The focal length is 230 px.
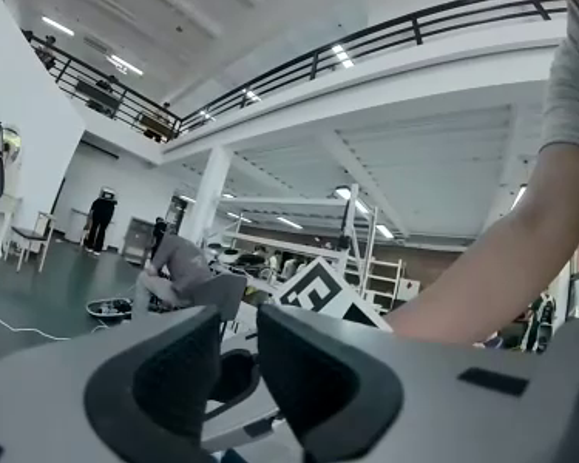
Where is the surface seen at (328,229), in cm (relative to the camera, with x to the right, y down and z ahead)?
(117.1, -5.9, 720.2)

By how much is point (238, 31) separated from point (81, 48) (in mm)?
5329

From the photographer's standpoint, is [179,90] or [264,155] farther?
[179,90]

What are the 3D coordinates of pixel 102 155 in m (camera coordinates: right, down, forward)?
(-4.165, -1.622, 4.000)

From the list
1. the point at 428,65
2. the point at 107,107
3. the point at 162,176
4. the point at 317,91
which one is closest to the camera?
the point at 428,65

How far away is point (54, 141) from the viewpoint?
6.506 feet

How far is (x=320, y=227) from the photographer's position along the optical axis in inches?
287.16

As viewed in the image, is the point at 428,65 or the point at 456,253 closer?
the point at 428,65

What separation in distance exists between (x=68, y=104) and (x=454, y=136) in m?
4.877

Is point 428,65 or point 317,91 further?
point 317,91

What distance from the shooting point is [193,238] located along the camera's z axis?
2940 mm

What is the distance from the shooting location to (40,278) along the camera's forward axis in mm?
1698

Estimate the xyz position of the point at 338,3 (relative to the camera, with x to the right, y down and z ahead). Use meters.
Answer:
(0.994, -3.589, 2.750)

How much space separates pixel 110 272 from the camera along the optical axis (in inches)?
125.37

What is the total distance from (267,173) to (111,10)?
610.6cm

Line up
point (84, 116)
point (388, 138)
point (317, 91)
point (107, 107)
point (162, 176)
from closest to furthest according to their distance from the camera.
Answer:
point (317, 91)
point (388, 138)
point (84, 116)
point (107, 107)
point (162, 176)

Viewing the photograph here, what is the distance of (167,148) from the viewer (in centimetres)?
422.2

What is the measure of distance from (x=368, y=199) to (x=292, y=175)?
4.910 feet

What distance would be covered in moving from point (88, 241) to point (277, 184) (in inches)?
169.83

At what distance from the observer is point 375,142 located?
271.0cm

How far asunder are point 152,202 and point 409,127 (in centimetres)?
557.9

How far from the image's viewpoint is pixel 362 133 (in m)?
2.570

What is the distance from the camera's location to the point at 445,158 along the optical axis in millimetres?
2655
